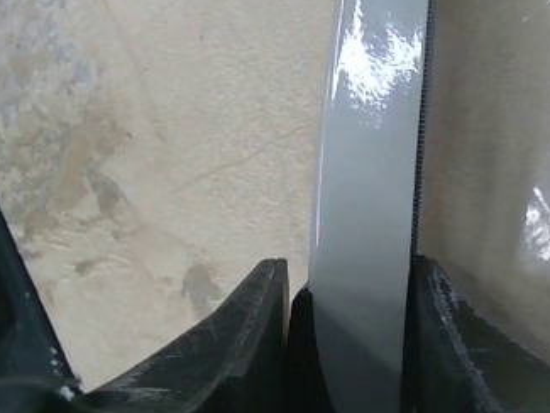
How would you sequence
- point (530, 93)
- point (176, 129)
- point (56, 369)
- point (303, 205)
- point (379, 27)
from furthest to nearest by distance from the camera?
point (56, 369) > point (176, 129) > point (303, 205) > point (530, 93) > point (379, 27)

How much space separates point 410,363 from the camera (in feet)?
0.395

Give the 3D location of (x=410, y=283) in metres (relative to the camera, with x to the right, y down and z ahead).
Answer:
(0.027, 0.015, 0.129)

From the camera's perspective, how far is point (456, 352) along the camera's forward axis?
90mm

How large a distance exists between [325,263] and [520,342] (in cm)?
5.1

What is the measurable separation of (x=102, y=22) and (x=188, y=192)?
0.076 m

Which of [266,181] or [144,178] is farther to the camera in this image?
[144,178]

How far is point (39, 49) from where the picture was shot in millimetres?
268

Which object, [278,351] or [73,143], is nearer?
[278,351]

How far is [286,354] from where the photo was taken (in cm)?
12.4

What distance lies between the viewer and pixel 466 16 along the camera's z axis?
148mm

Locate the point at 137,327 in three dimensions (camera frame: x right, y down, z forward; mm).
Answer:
(-44, 39, 224)

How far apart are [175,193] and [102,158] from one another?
4.0 cm

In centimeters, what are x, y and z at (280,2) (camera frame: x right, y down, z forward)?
(0.2, -5.7, 18.6)

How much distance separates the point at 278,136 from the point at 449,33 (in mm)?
56

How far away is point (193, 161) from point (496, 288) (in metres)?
0.103

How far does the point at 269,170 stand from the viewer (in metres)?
0.187

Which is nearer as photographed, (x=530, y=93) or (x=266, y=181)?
(x=530, y=93)

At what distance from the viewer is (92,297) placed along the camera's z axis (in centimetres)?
24.1

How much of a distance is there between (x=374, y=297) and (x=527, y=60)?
0.211ft

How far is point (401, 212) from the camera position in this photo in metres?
0.114

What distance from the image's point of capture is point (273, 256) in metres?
0.186

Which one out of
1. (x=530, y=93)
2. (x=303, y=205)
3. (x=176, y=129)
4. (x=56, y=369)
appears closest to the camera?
(x=530, y=93)
